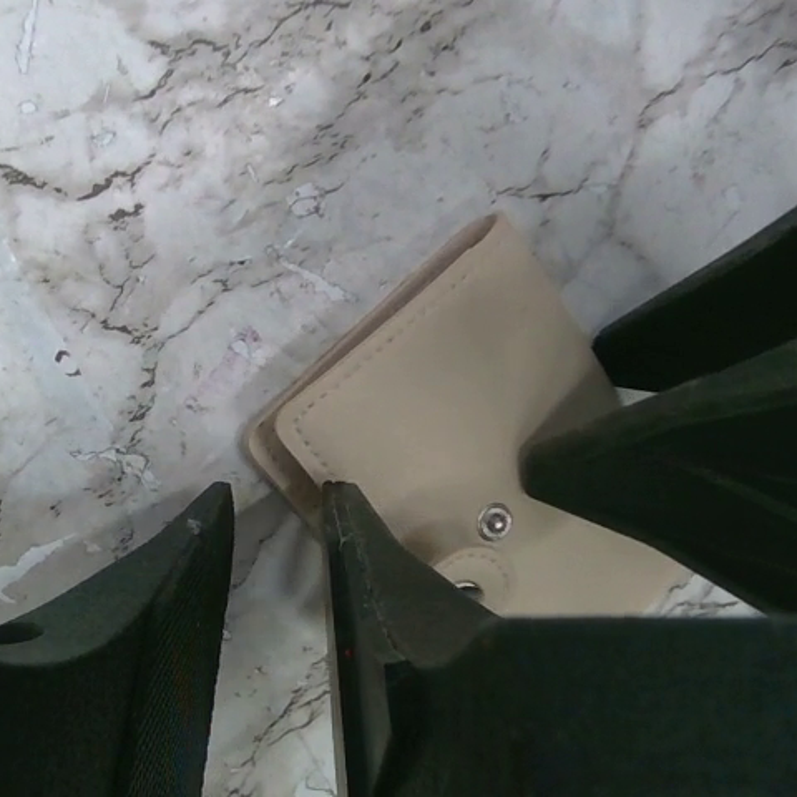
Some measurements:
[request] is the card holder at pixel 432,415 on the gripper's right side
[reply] Yes
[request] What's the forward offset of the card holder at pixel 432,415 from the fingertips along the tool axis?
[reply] Approx. 18 mm
